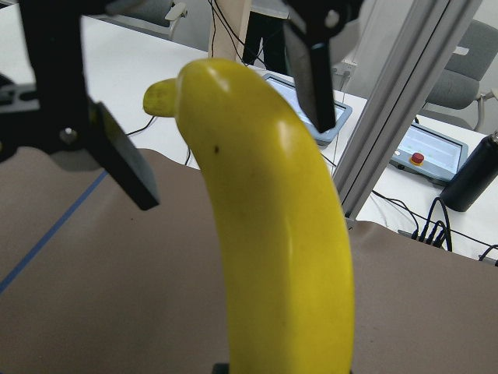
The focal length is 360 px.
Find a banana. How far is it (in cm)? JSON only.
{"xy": [278, 217], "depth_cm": 10.9}
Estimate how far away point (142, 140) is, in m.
0.859
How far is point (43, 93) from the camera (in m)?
0.112
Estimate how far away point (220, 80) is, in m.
0.128
